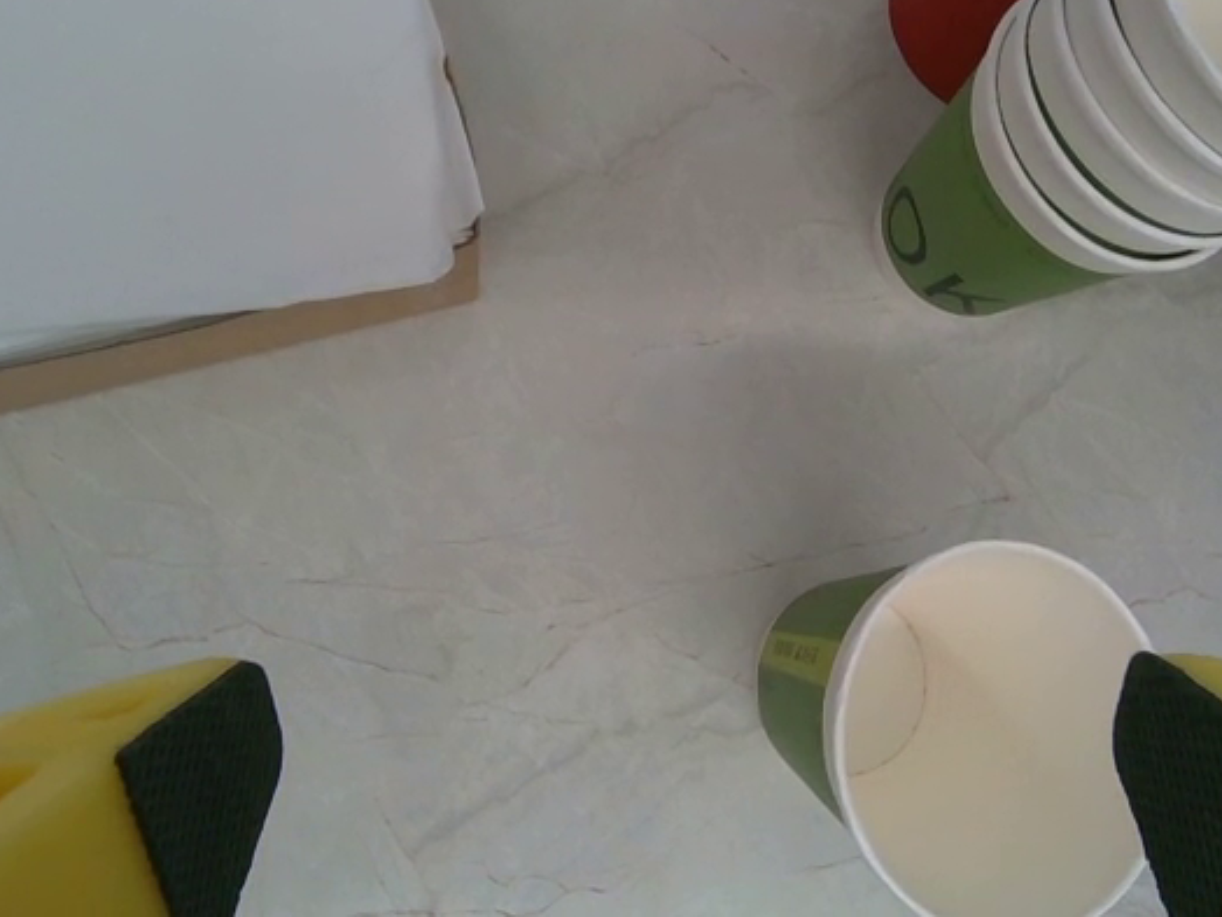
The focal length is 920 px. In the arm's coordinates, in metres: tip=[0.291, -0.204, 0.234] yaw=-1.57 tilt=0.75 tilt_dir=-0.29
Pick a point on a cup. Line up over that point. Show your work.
Cup: at (982, 754)
Spot straight below the gripper: (523, 633)
Gap right in the image ≈ 0.132 m
Gap up in the image ≈ -0.036 m
Image right, in the arm's axes = (cos(yaw), sin(yaw)) = (cos(-1.57), sin(-1.57)) = (0.001, -1.000)
Image up, in the arm's axes = (-sin(yaw), cos(yaw)) = (1.000, 0.001)
Move = gap right × image right + gap up × image up = 0.132 × (0.001, -1.000) + (-0.036) × (1.000, 0.001) = (-0.036, -0.132) m
New position = tip + move = (0.291, -0.204) + (-0.036, -0.132) = (0.255, -0.336) m
Length of the move = √((-0.036)² + (-0.132)²) = 0.137 m
Lined up already (within 0.02 m)? 0.137 ≥ 0.02, so no
